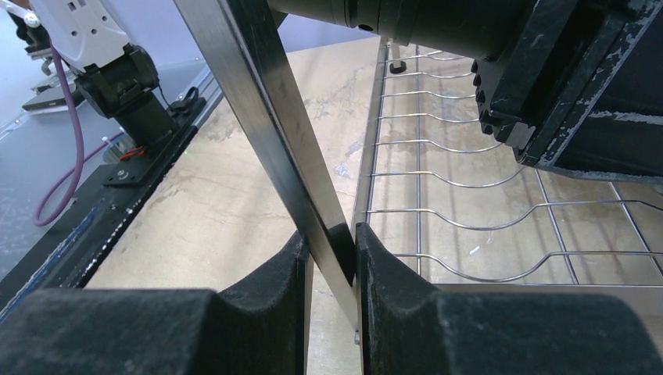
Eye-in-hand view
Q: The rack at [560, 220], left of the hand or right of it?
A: right
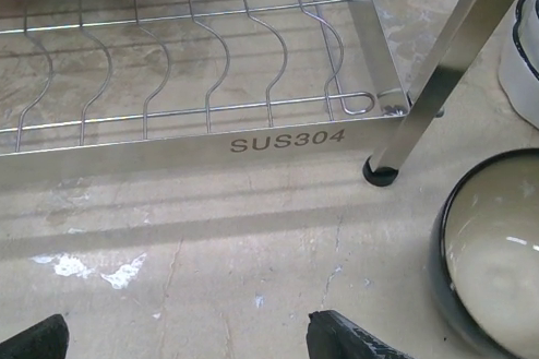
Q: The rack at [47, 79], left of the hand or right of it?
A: left
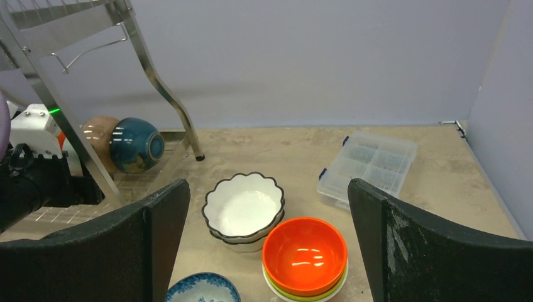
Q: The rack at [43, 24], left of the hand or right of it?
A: left
